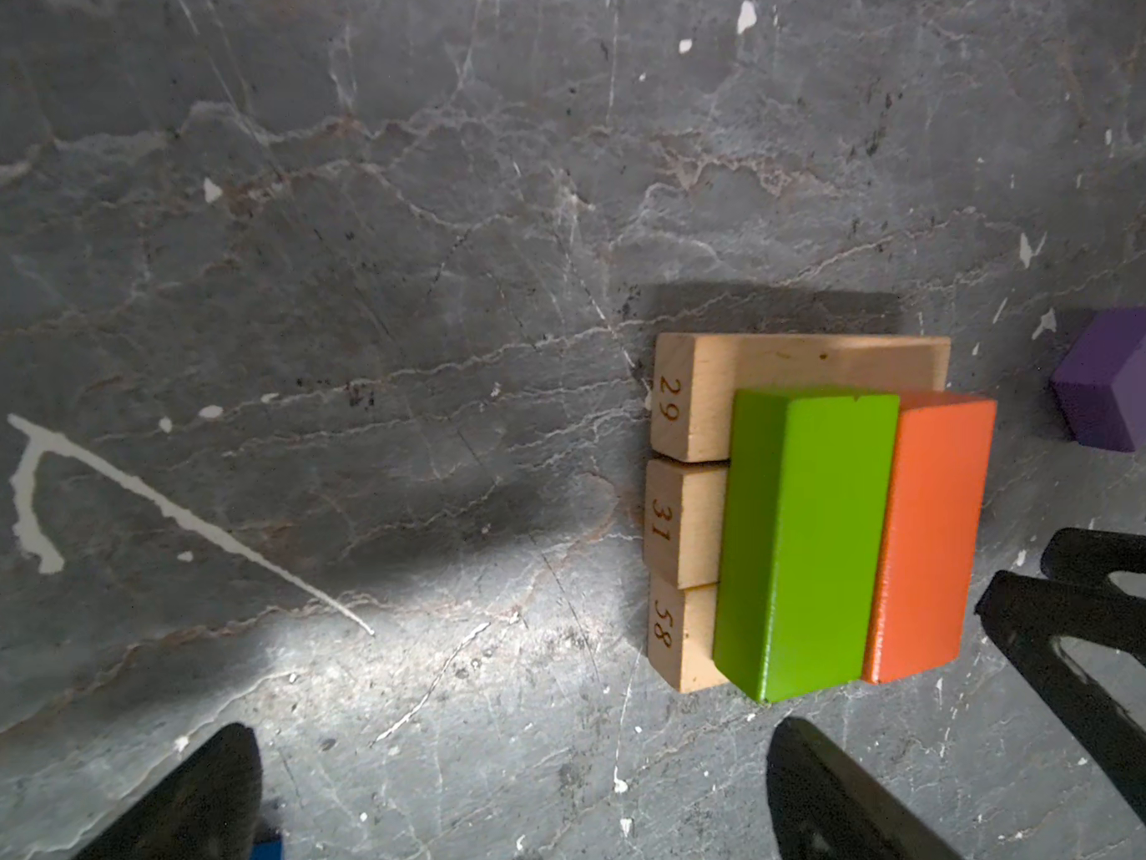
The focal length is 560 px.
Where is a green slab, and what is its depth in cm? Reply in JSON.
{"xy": [815, 440], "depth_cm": 10.8}
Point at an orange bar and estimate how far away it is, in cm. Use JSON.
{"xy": [943, 427], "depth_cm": 11.9}
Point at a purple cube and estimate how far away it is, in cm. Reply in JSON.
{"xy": [1115, 381], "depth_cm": 16.2}
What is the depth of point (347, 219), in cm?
10.1
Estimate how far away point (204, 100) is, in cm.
9.0
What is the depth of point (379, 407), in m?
0.11
